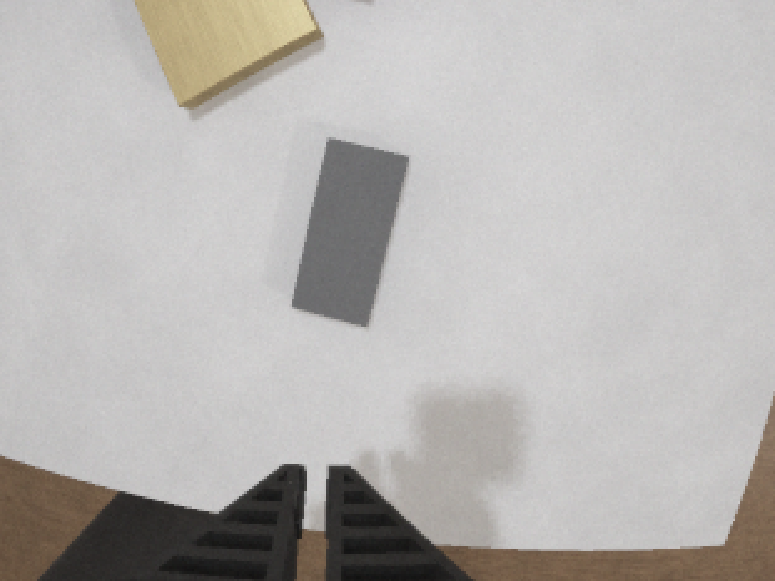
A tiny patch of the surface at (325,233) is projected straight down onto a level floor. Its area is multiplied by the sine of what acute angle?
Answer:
90°.
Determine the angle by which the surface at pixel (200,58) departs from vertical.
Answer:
90°.
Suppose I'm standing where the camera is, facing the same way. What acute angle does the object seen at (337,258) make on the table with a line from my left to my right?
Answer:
76°.
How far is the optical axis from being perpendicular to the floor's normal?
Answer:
77°.
